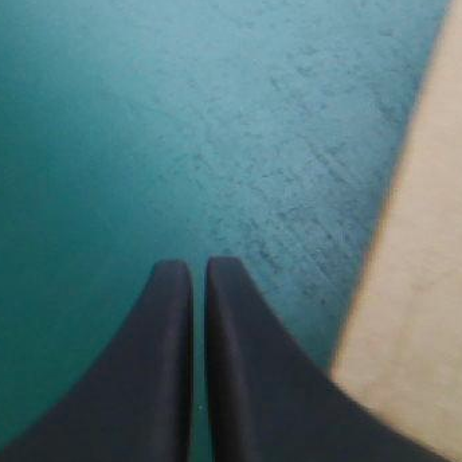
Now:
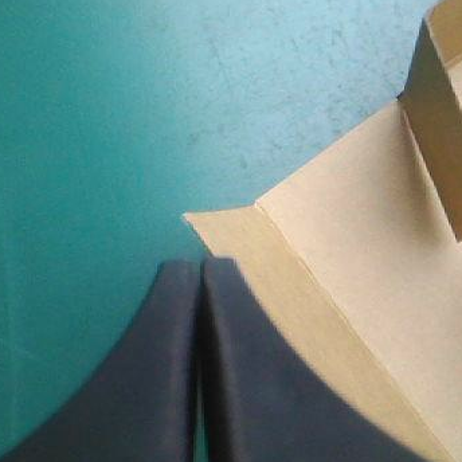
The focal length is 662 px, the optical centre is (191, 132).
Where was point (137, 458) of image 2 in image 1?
on the gripper
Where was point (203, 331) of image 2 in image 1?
on the gripper
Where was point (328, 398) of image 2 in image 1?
on the gripper
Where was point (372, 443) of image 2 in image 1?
on the gripper
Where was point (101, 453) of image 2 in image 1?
on the gripper
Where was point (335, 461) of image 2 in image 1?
on the gripper
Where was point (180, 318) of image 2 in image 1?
on the gripper
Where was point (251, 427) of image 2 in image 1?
on the gripper
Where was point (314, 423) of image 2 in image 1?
on the gripper
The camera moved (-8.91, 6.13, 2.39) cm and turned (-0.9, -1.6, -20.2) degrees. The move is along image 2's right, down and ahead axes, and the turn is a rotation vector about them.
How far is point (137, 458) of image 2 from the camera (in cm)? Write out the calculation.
Match in image 1: it moves with the camera, so can't triangulate
Depth ~ 6.2 cm
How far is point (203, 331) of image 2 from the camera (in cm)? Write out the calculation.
Match in image 1: it moves with the camera, so can't triangulate
Depth ~ 9.8 cm
